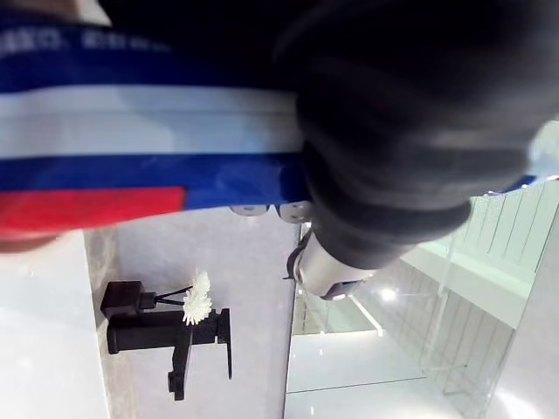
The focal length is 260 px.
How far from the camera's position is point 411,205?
6.5 centimetres

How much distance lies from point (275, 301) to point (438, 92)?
0.479 meters

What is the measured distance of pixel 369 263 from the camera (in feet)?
0.267

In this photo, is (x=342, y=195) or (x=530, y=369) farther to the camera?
(x=530, y=369)

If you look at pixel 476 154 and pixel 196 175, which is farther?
pixel 196 175

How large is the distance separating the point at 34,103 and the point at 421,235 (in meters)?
0.097

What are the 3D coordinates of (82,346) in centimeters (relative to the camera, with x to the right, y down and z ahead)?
(-22.7, 14.3, 29.8)

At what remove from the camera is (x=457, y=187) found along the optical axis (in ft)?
0.201

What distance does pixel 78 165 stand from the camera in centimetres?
6.6

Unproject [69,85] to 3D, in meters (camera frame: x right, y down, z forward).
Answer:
(-0.050, -0.031, 0.061)

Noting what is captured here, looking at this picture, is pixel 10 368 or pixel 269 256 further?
pixel 269 256

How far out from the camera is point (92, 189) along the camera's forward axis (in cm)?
6.7

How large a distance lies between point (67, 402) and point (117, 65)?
1.332 ft

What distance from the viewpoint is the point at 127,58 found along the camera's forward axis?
0.061 m

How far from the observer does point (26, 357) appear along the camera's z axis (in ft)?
0.899

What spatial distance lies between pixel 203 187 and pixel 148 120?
2.2 centimetres

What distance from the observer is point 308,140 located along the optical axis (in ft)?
0.234
